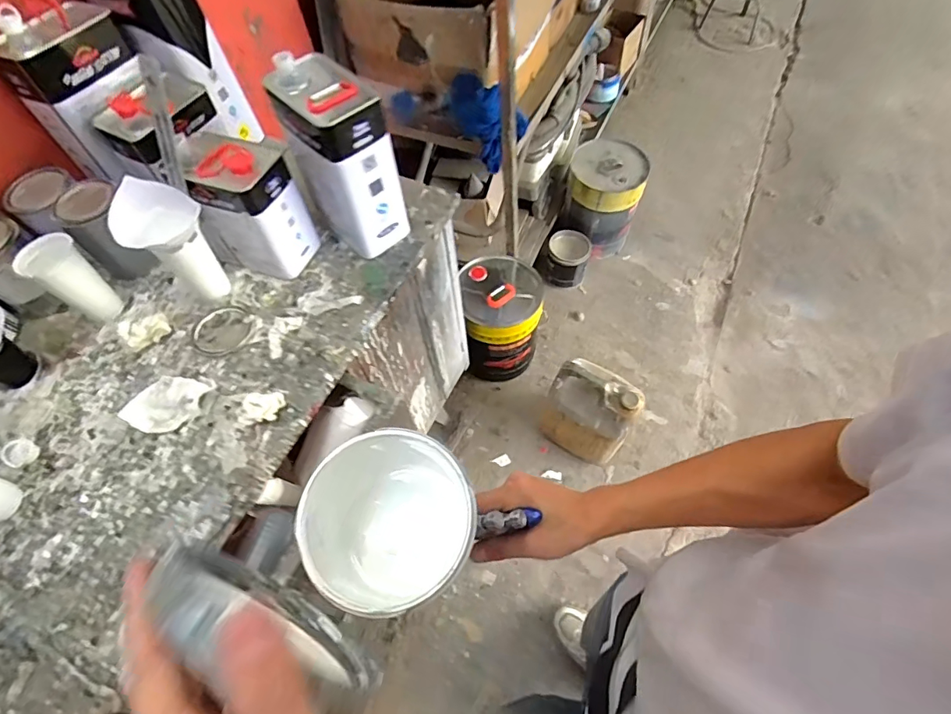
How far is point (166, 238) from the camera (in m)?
0.703
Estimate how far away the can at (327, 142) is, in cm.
78.3
